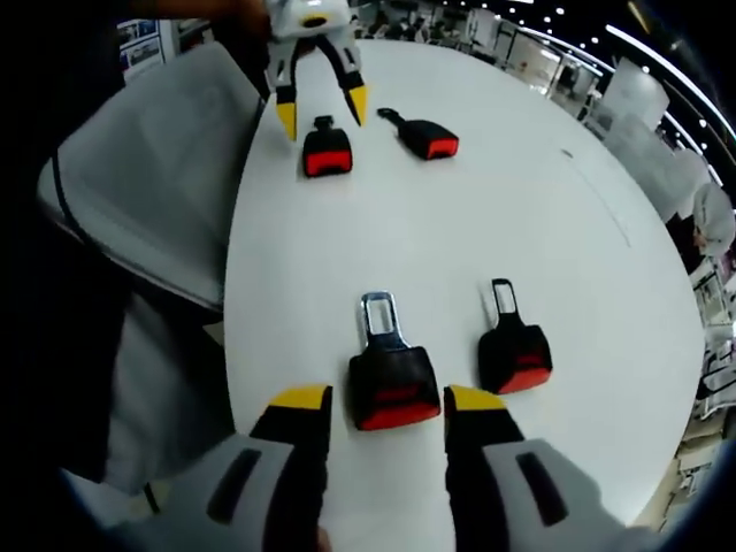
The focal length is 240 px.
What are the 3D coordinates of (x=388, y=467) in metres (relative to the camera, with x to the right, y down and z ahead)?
(0.008, 0.117, 0.120)

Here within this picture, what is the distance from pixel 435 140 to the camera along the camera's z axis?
0.232 meters

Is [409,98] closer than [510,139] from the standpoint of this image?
No

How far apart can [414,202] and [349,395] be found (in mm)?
174

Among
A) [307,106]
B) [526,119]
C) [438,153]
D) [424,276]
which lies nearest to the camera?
[424,276]

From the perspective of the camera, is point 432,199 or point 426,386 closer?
point 426,386

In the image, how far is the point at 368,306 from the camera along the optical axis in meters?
0.163

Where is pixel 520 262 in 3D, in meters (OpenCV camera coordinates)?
(0.134, -0.018, 0.198)

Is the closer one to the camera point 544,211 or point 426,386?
point 426,386

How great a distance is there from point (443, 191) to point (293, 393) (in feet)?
0.737

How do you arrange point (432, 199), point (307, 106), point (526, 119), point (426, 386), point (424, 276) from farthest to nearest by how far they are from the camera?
1. point (526, 119)
2. point (307, 106)
3. point (432, 199)
4. point (424, 276)
5. point (426, 386)

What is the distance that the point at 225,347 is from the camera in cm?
14.8

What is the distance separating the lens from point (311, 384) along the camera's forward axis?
14.3cm

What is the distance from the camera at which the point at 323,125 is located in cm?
27.5

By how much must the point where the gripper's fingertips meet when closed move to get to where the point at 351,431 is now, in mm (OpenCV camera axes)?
(-19, 32, 5)

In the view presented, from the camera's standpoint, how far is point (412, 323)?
16.6 cm

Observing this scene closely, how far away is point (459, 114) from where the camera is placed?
0.347 meters

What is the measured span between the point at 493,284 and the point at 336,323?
12.1cm

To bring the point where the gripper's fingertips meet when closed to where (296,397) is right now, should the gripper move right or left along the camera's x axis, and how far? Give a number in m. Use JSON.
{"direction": "left", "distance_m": 0.037}

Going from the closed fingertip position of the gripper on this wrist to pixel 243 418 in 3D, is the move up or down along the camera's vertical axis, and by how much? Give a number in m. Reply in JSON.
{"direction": "down", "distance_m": 0.030}

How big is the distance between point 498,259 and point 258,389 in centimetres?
21.7

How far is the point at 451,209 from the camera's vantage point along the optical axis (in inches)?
8.67

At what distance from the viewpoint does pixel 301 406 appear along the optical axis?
0.083 metres

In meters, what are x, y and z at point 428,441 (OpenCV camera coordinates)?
(0.034, 0.102, 0.130)

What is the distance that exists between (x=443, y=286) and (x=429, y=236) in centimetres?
4.8

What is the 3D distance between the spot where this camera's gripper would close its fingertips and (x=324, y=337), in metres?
0.056

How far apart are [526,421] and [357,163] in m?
0.290
